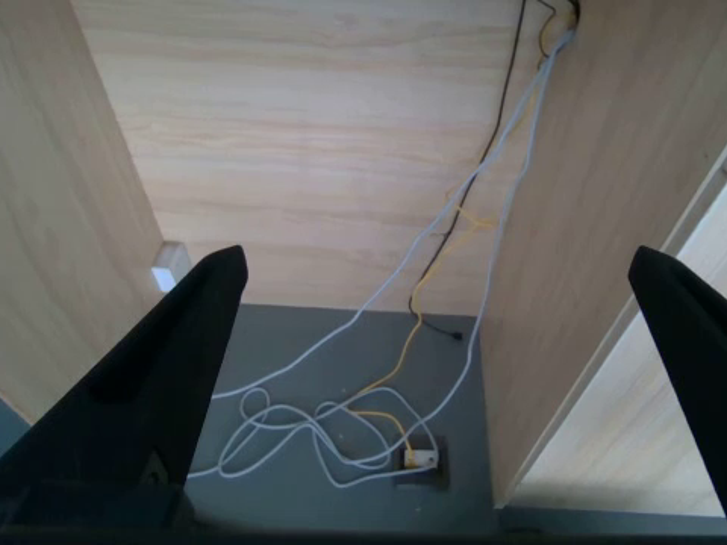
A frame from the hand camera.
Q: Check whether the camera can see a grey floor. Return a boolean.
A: True
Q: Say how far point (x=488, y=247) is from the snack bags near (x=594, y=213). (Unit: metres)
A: Not in view
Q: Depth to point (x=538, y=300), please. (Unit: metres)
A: 0.742
